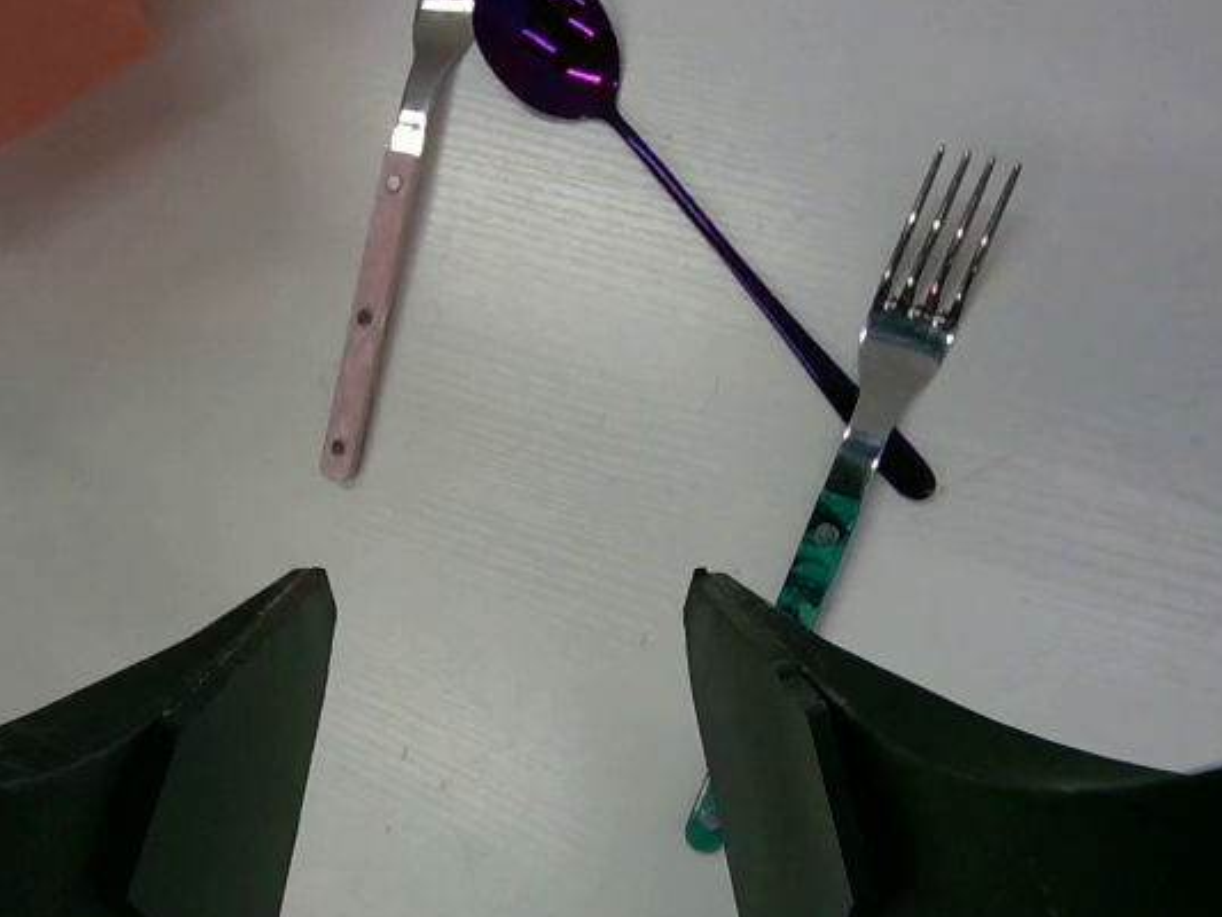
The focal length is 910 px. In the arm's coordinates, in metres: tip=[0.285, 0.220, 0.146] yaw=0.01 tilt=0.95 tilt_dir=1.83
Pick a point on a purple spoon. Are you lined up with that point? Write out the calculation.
Purple spoon: at (544, 30)
Going straight down, the gripper lands at: (661, 552)
Offset right in the picture ≈ -0.029 m
Offset up in the picture ≈ 0.160 m
Picture right, in the arm's axes = (cos(yaw), sin(yaw)) = (cos(0.01), sin(0.01)) = (1.000, 0.010)
Picture up, in the arm's axes = (-sin(yaw), cos(yaw)) = (-0.010, 1.000)
Move = offset right × picture right + offset up × picture up = -0.029 × (1.000, 0.010) + 0.160 × (-0.010, 1.000) = (-0.031, 0.160) m
Goal = tip + move = (0.285, 0.220) + (-0.031, 0.160) = (0.254, 0.380) m
Distance to move = √((-0.031)² + 0.160²) = 0.163 m
Lined up (within 0.02 m)? 0.163 ≥ 0.02, so no
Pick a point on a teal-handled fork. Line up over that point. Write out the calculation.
Teal-handled fork: at (915, 312)
Going straight down, the gripper lands at: (661, 552)
Offset right in the picture ≈ 0.075 m
Offset up in the picture ≈ 0.068 m
Picture right, in the arm's axes = (cos(yaw), sin(yaw)) = (cos(0.01), sin(0.01)) = (1.000, 0.010)
Picture up, in the arm's axes = (-sin(yaw), cos(yaw)) = (-0.010, 1.000)
Move = offset right × picture right + offset up × picture up = 0.075 × (1.000, 0.010) + 0.068 × (-0.010, 1.000) = (0.074, 0.069) m
Goal = tip + move = (0.285, 0.220) + (0.074, 0.069) = (0.359, 0.289) m
Distance to move = √(0.074² + 0.069²) = 0.101 m
Lined up already (within 0.02 m)? 0.101 ≥ 0.02, so no
